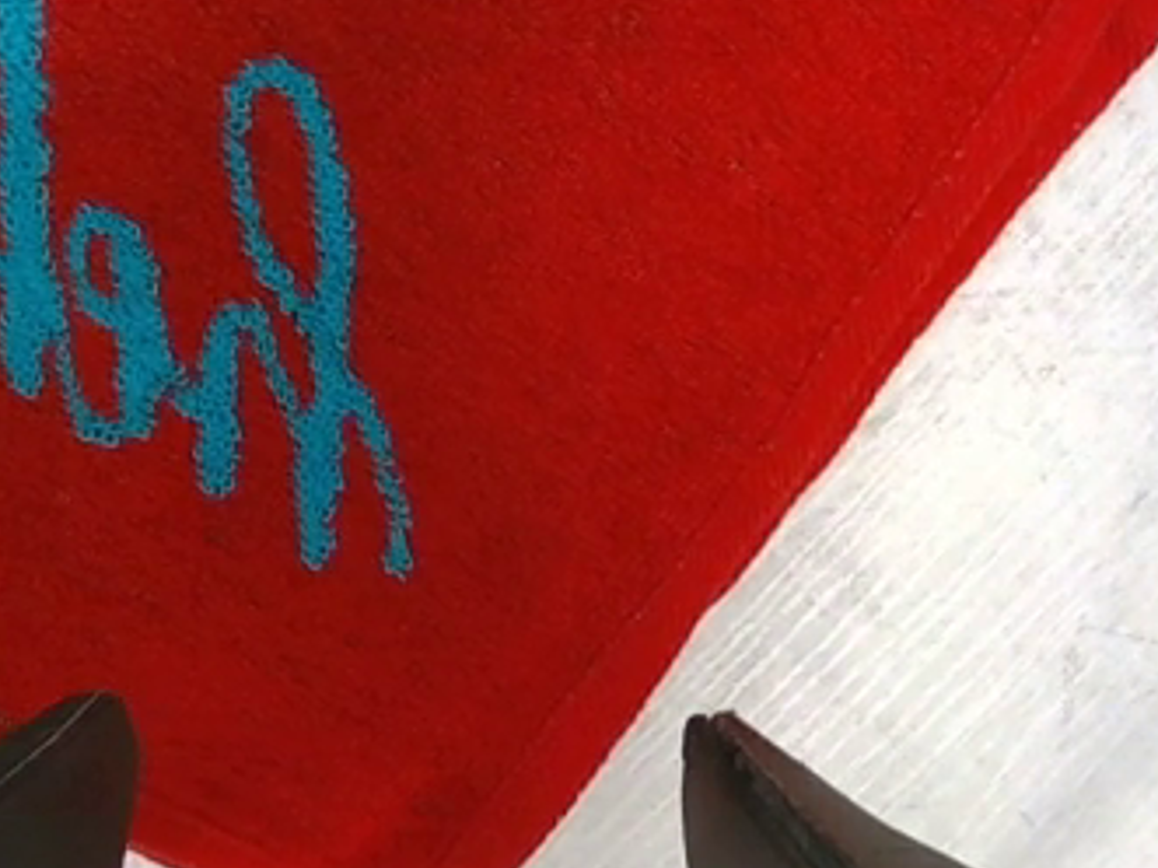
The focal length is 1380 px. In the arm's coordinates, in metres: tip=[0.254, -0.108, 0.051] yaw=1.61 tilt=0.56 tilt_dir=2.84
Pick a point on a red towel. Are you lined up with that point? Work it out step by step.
Red towel: at (390, 176)
Spot straight below the gripper: (356, 611)
Error right in the image ≈ 0.005 m
Error up in the image ≈ 0.056 m
Image right, in the arm's axes = (cos(yaw), sin(yaw)) = (cos(1.61), sin(1.61)) = (-0.039, 0.999)
Image up, in the arm's axes = (-sin(yaw), cos(yaw)) = (-0.999, -0.039)
Move = error right · image right + error up · image up = 0.005 · (-0.039, 0.999) + 0.056 · (-0.999, -0.039) = (-0.056, 0.003) m
Goal = tip + move = (0.254, -0.108) + (-0.056, 0.003) = (0.198, -0.105) m
Distance to move = √((-0.056)² + 0.003²) = 0.056 m
Lined up (within 0.02 m)? 0.056 ≥ 0.02, so no
